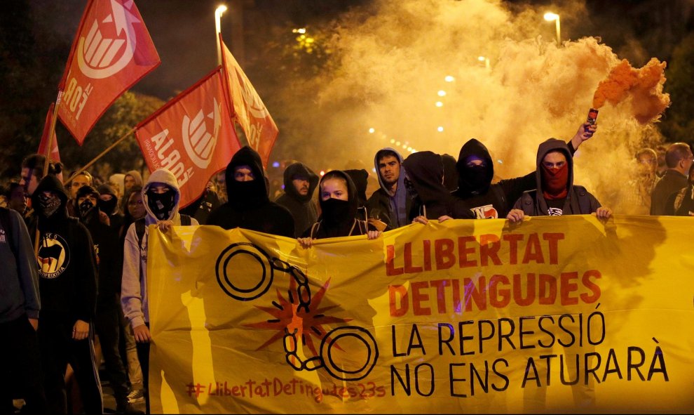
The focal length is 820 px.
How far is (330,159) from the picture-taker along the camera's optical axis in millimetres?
24438

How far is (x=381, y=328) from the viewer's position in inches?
208

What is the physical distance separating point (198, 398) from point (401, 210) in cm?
226

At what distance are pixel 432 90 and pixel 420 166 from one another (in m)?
9.21

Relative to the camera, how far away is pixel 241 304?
5.28 m

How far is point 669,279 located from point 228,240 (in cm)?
291

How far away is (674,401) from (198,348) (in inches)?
118

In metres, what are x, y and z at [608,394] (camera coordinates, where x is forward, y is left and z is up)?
(5.15, -1.65, -1.17)

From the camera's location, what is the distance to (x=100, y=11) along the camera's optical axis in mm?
8141

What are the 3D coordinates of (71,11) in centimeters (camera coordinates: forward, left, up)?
(2173, 733, 520)

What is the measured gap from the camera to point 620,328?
5285 millimetres

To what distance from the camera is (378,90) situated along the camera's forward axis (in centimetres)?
1603

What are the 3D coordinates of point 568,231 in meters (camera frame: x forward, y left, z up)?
(5.41, -1.47, -0.16)

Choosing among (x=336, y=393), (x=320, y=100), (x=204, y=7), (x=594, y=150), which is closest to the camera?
(x=336, y=393)

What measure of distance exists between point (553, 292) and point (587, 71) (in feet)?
14.1

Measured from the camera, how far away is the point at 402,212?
6445 millimetres

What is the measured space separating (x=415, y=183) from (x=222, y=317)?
1.64 meters

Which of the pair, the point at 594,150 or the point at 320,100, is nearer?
the point at 594,150

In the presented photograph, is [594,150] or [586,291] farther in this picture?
[594,150]

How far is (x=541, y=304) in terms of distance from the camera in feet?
17.5

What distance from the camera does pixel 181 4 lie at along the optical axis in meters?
25.1

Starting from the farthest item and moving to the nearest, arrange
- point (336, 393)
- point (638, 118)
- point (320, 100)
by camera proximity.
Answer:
point (320, 100) > point (638, 118) > point (336, 393)

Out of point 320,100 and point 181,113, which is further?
point 320,100
